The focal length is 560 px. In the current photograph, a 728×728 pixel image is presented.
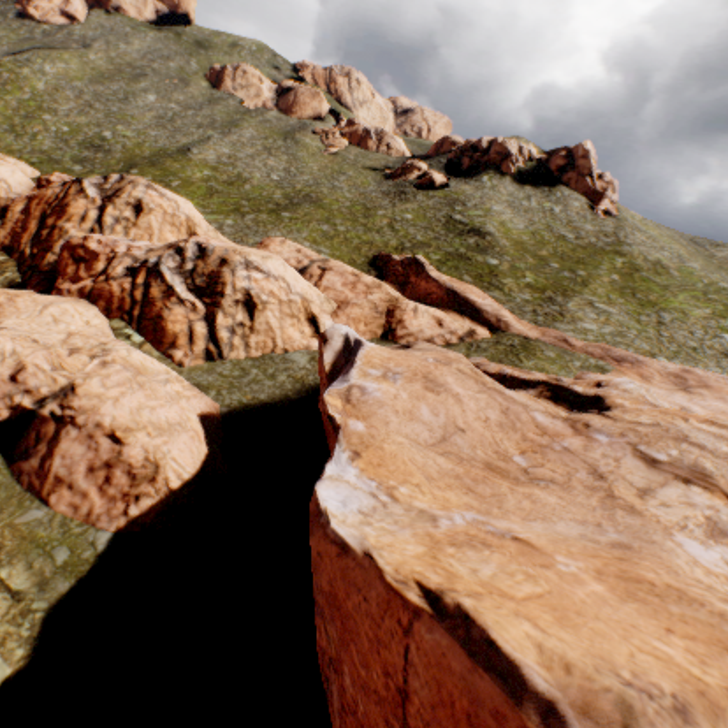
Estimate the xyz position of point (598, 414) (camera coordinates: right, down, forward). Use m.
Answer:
(9.53, 1.85, 23.63)

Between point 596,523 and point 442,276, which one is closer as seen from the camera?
point 596,523

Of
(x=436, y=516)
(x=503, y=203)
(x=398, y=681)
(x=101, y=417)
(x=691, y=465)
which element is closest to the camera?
(x=398, y=681)

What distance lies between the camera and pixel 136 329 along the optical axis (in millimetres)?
34735

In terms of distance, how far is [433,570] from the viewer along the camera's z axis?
11920mm

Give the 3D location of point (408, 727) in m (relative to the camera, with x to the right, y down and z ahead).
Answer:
(0.74, 5.98, 10.37)

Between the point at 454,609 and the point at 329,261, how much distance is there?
3820cm

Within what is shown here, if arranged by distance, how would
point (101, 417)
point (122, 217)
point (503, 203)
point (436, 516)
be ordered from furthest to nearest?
point (503, 203), point (122, 217), point (101, 417), point (436, 516)

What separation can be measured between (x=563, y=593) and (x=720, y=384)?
3217cm

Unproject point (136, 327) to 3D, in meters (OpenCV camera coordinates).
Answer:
(-14.24, -2.44, 34.75)

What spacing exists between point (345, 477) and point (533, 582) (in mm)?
5520

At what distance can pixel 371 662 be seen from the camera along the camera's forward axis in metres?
11.5

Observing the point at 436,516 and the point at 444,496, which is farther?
the point at 444,496

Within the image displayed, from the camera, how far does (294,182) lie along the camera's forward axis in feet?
240

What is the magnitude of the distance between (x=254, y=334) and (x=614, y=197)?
60574 mm

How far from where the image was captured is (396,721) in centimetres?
1069

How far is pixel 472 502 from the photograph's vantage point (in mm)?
16797

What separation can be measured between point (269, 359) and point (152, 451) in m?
13.2

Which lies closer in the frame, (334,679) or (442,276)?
(334,679)

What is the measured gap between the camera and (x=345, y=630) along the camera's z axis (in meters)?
12.3

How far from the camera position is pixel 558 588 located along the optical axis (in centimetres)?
1209

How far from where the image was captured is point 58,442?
24.4m

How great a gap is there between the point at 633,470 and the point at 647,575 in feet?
25.5
